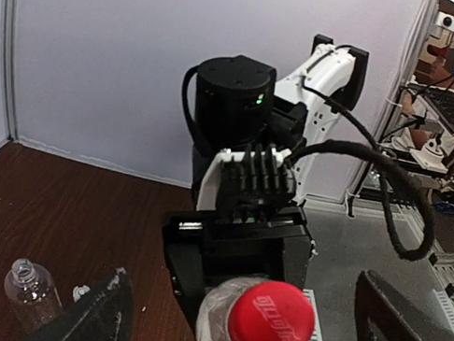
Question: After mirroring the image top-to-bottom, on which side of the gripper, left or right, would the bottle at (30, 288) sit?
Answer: left

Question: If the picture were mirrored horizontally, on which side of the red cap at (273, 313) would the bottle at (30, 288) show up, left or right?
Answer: right

